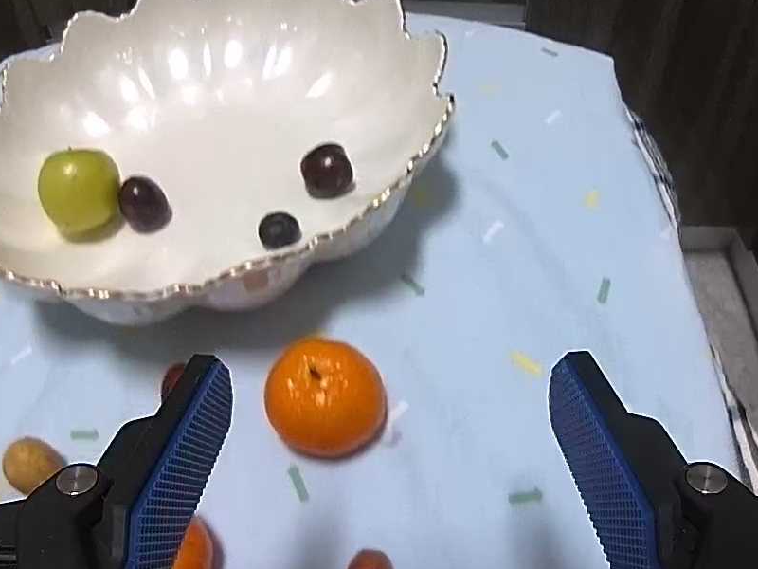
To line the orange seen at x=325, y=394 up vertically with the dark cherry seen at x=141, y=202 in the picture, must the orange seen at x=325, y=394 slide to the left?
Yes.
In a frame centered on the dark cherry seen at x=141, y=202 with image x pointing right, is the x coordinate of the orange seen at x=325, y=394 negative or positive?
Positive.
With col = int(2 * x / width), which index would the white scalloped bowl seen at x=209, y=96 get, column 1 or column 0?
Column 0.
